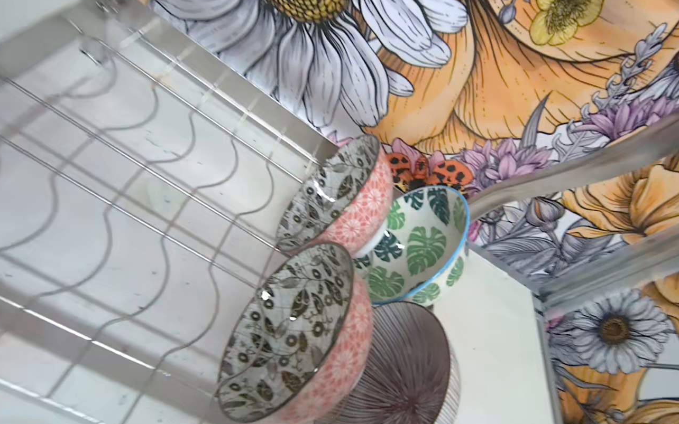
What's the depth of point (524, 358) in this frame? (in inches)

It's about 18.5 in away.

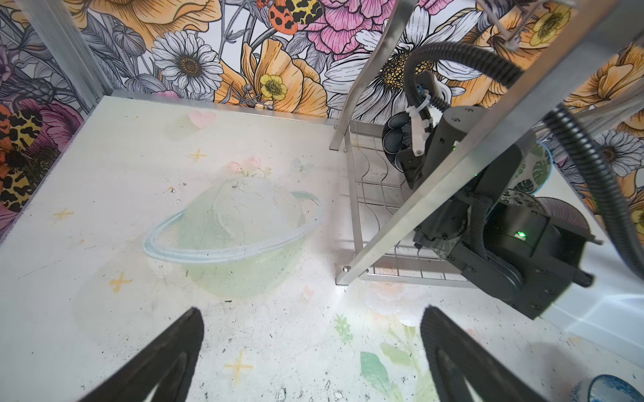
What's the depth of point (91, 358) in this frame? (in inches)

It's about 10.0 in away.

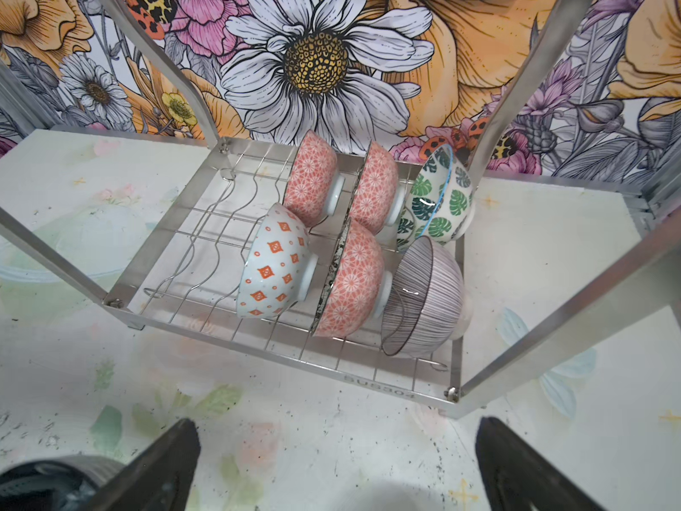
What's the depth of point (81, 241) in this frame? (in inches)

It's about 17.2 in away.

